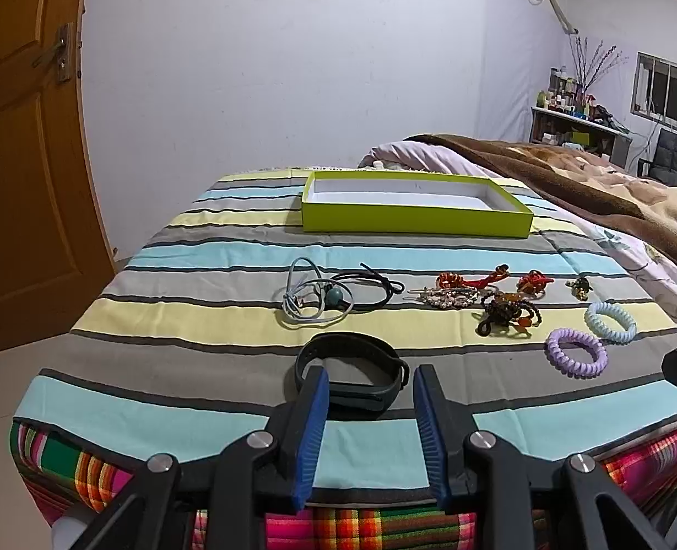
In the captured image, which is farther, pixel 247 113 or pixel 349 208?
pixel 247 113

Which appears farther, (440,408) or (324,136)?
(324,136)

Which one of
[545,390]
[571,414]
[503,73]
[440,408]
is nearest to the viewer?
[440,408]

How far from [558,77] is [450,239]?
8.985ft

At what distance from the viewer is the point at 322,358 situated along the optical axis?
0.215 metres

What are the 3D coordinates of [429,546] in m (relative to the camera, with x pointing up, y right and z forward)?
(-0.123, 0.038, 0.113)

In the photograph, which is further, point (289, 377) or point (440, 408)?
point (289, 377)

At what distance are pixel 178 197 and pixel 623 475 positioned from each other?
1.480 m

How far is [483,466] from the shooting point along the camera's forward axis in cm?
6.5

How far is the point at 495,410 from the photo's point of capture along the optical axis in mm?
170

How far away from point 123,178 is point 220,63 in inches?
22.92

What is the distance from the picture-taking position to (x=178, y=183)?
1.240 metres

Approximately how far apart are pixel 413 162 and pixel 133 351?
77.3cm

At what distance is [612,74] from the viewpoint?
1.619m

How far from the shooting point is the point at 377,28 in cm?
128.3

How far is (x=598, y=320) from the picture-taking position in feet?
0.747

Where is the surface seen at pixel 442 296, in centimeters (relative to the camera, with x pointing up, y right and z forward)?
(-1.8, 8.6, 27.3)

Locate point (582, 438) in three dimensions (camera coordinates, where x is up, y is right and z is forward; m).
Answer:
(-0.095, 0.140, 0.142)

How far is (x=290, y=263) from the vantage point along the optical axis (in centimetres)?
31.7

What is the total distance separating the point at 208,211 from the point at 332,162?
119.3cm

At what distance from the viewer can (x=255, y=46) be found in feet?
3.652

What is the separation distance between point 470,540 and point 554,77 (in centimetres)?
301.2

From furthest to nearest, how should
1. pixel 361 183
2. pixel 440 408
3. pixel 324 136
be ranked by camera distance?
1. pixel 324 136
2. pixel 361 183
3. pixel 440 408
